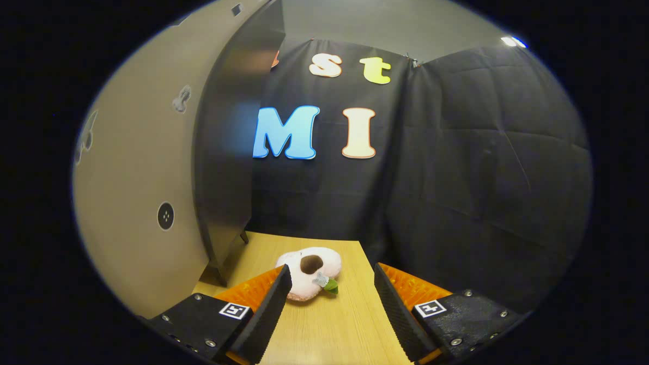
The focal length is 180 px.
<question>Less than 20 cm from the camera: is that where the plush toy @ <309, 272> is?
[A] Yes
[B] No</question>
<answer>B</answer>
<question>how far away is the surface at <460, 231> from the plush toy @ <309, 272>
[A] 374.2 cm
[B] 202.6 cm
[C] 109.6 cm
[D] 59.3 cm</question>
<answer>D</answer>
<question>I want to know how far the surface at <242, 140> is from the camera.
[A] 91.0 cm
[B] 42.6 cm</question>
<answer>B</answer>
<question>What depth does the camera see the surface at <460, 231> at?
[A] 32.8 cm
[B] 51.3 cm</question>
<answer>B</answer>
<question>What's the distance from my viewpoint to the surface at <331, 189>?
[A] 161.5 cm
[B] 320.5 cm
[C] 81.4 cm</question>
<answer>C</answer>
